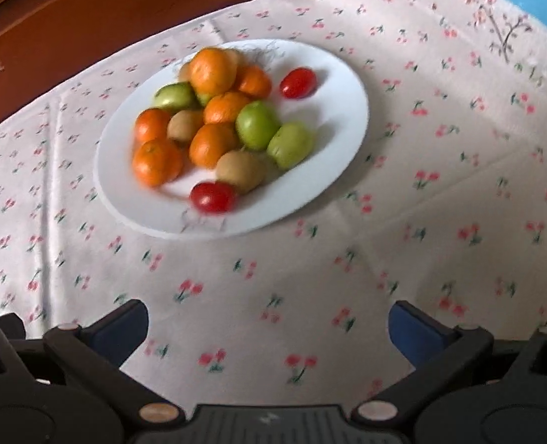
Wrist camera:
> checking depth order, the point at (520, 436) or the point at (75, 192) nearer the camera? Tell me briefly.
The point at (520, 436), it seems.
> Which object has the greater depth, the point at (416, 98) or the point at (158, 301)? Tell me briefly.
I'd go with the point at (416, 98).
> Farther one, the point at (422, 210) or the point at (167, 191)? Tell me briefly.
Probably the point at (167, 191).
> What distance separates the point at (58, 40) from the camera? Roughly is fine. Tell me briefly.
Looks like 33 centimetres.
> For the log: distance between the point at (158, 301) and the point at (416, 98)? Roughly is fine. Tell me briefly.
Looks like 23 centimetres.
